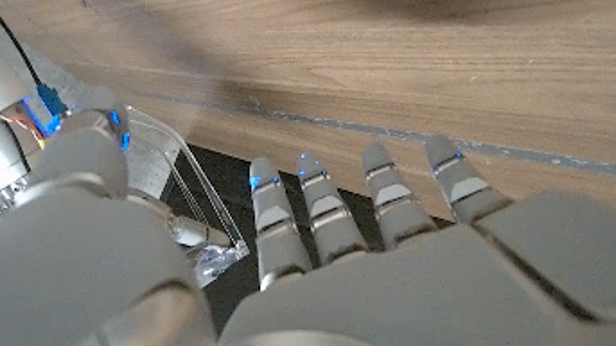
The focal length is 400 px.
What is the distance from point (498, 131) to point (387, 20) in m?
0.138

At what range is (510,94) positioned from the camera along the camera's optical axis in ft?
0.927

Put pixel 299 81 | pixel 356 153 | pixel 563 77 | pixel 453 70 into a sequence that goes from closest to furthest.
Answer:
pixel 563 77 → pixel 453 70 → pixel 299 81 → pixel 356 153

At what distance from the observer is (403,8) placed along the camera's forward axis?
252 millimetres

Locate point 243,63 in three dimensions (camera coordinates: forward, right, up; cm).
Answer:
(43.9, -7.3, 11.3)

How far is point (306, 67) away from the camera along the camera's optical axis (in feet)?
1.252

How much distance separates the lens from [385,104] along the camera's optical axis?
378 mm

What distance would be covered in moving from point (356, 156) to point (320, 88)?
0.166 metres

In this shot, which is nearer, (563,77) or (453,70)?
(563,77)

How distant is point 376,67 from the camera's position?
327 mm

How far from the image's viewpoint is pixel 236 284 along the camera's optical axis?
83.4cm

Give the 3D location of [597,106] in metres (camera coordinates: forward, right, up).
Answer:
(0.258, 0.179, 0.039)

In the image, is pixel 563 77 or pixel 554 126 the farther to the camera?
pixel 554 126

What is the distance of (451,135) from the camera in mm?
374

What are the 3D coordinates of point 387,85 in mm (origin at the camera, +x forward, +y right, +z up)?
(344, 67, 70)

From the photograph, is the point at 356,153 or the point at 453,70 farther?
the point at 356,153

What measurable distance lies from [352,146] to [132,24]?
30.8 cm

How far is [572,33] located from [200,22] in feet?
1.017

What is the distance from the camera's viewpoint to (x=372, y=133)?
1.484ft

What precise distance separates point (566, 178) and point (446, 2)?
0.210m

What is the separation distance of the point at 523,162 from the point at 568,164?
3.6cm

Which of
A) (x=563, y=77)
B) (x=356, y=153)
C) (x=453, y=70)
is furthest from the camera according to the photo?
(x=356, y=153)

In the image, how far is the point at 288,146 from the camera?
25.69 inches
